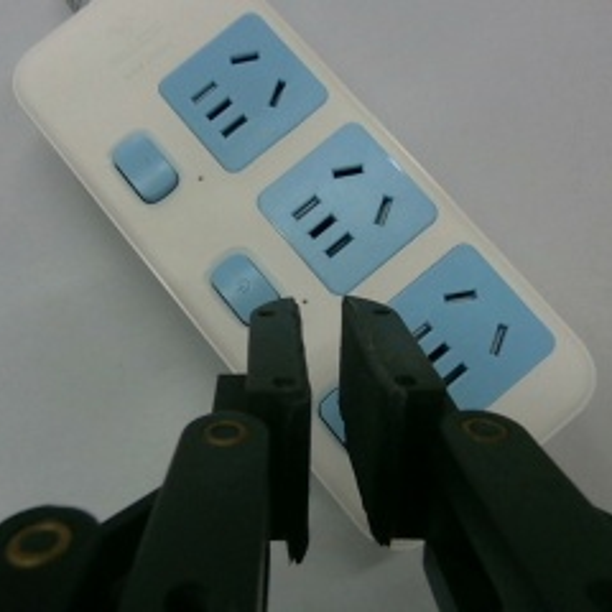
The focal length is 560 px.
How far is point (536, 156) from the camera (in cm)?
17.0
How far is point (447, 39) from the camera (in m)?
0.18
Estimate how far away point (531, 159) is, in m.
0.17
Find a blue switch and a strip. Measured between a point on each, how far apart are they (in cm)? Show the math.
Blue switch: pixel (240, 281), depth ≈ 13.8 cm
Strip: pixel (297, 215), depth ≈ 14.1 cm
Difference in the image plane ≈ 2.2 cm
Depth difference = 14.1 − 13.8 = 0.3 cm
Straight-line distance = √(difference in the image plane² + depth difference²) = √(2.2² + 0.3²) = 2.2 cm
